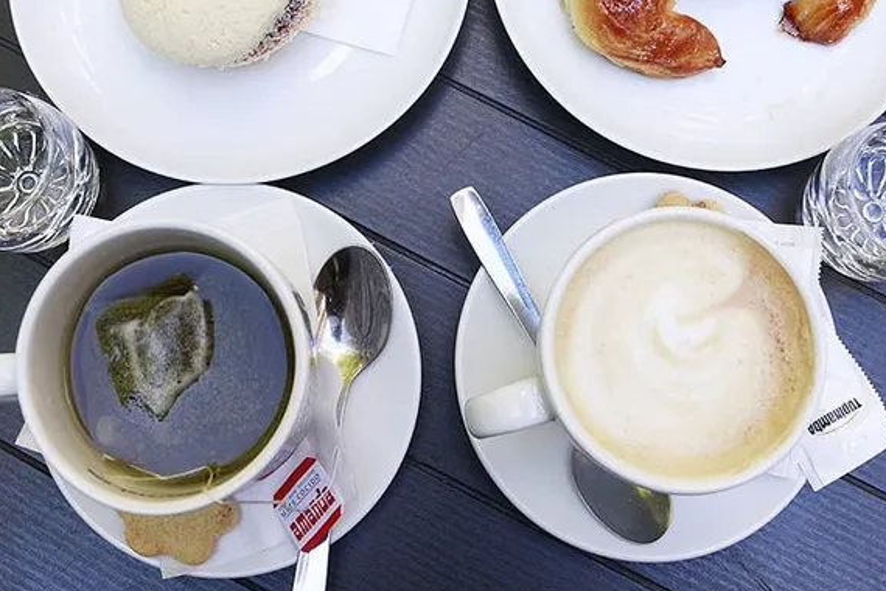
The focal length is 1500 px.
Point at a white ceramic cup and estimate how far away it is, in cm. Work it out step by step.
Position in the image: (552, 394)
Edges: (465, 419), (816, 313)
Size in pixels = √((816 - 465)² + (419 - 313)²) = 367 px
Physical size ≈ 12.2 cm
Depth = focal length × physical size / size in pixels = 1500 × 12.2 / 367 = 49.9 cm
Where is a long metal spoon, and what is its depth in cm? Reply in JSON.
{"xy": [350, 355], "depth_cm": 57.3}
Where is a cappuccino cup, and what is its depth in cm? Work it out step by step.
Position in the image: (673, 355)
Edges: (465, 408), (819, 318)
Size in pixels = √((819 - 465)² + (408 - 318)²) = 365 px
Physical size ≈ 12.4 cm
Depth = focal length × physical size / size in pixels = 1500 × 12.4 / 365 = 51.0 cm
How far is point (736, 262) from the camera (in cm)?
51.6
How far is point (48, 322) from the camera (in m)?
0.489
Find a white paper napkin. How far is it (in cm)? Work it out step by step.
Position in the image: (258, 495)
Edges: (246, 566), (252, 209)
Size in pixels = √((252 - 246)² + (566 - 209)²) = 357 px
Physical size ≈ 13.7 cm
Depth = focal length × physical size / size in pixels = 1500 × 13.7 / 357 = 57.6 cm
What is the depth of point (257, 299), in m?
0.516
